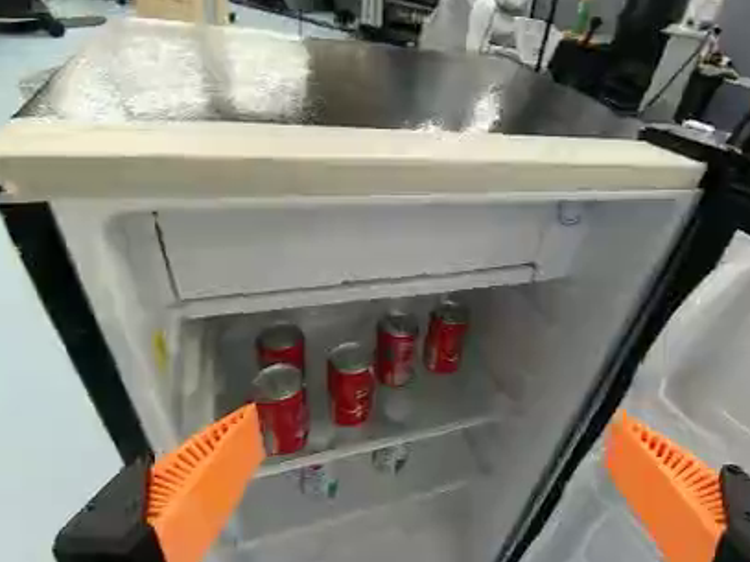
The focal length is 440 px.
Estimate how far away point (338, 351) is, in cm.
54.7
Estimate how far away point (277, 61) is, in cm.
37.6
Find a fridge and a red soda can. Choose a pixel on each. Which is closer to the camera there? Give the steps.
Fridge: pixel (205, 187), depth: about 21.7 cm
Red soda can: pixel (397, 332), depth: about 58.4 cm
Compare the depths: 21.7 < 58.4
Closer to the camera: fridge
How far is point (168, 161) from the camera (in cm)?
20.3
